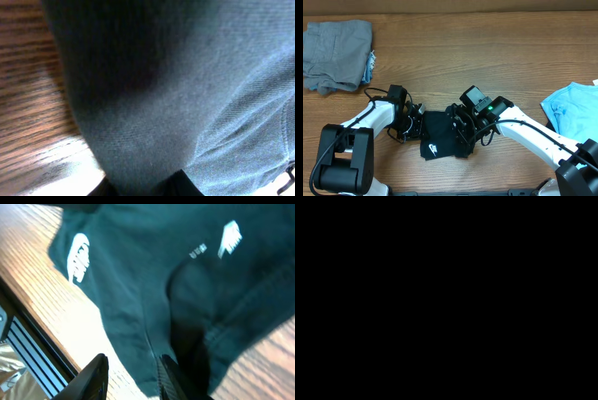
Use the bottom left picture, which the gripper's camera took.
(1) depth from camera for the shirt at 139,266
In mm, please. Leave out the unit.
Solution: 159
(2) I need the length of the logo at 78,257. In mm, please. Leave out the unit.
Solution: 49
